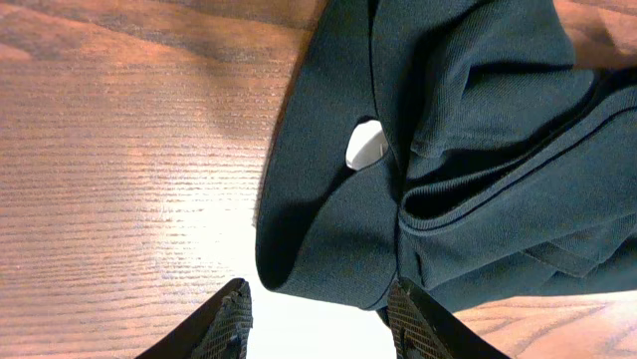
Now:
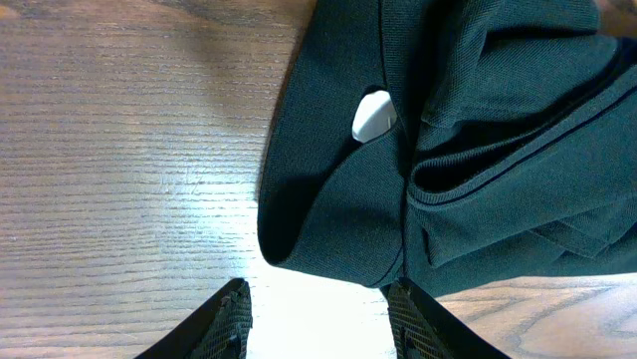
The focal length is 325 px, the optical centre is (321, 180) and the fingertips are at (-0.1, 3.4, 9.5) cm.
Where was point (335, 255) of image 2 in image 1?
[331, 280]
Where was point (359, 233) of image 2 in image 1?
[354, 258]
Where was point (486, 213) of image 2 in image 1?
[476, 237]
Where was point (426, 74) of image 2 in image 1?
[415, 105]
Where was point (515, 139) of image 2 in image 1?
[499, 167]
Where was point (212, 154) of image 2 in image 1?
[211, 182]
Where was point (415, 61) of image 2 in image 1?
[404, 93]
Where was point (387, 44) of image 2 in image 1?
[378, 77]
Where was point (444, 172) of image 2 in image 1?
[434, 199]
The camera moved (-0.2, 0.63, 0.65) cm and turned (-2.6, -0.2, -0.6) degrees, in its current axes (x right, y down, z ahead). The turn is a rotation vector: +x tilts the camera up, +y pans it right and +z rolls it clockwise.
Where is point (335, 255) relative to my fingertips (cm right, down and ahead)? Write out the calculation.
Match in image 1: (331, 280)
Lens distortion: small
Corrected for the turn = (331, 280) rotated by (2.6, 0.2, 0.6) degrees = (331, 264)
Shift in y = 264 - 255 = 9 px, too small to triangulate
Estimated depth ≈ 17.2 cm
Right of the camera = (x - centre x) * depth / focal length = (335 - 321) * 17.2 / 325 = 0.7 cm
Down from the camera = (y - centre y) * depth / focal length = (255 - 180) * 17.2 / 325 = 4.0 cm
Offset = (right, down, depth) - fingertips = (0.7, 4.0, 17.2) - (-0.1, 3.4, 9.5) = (0.8, 0.6, 7.7) cm
Between the fingers? no
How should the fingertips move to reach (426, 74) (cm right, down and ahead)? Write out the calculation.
Match in image 1: (415, 105)
Lens distortion: small
Corrected for the turn = (415, 105) rotated by (2.6, 0.2, 0.6) degrees = (418, 90)
Shift in y = 90 - 74 = 16 px
Pixels from centre = 90 - 180 = -90 px
Depth = (focal length * move down - pixels from centre * move ahead) / shift = (325 * 0.63 - (-90) * 0.65) / 16 = (204.75 - (-58.5)) / 16 = 263.25 / 16 = 16.5 cm
Right of the camera = (x - centre x) * depth / focal length = (426 - 321) * 16.5 / 325 = 5.3 cm
Down from the camera = (y - centre y) * depth / focal length = (74 - 180) * 16.5 / 325 = -5.4 cm
Offset = (right, down, depth) - fingertips = (5.3, -5.4, 16.5) - (-0.1, 3.4, 9.5) = (5.4, -8.8, 7.0) cm
Between the fingers? no
